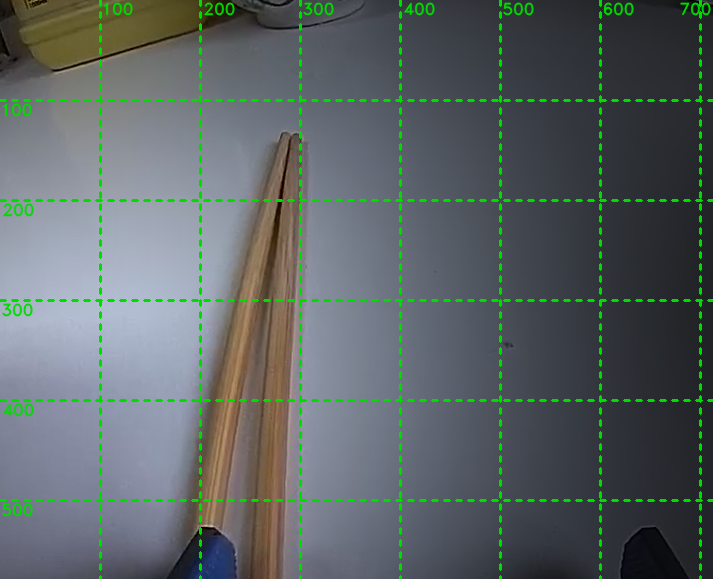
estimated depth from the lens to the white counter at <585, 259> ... 18.8 centimetres
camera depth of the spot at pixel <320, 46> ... 34.2 centimetres
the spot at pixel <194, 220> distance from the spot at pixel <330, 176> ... 5.2 centimetres
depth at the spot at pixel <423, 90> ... 28.3 centimetres
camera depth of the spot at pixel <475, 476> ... 14.1 centimetres
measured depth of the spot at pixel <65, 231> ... 24.7 centimetres
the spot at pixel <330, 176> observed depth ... 24.1 centimetres
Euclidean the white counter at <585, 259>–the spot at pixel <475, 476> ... 8.2 centimetres
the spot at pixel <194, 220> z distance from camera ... 23.4 centimetres
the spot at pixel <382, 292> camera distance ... 19.0 centimetres
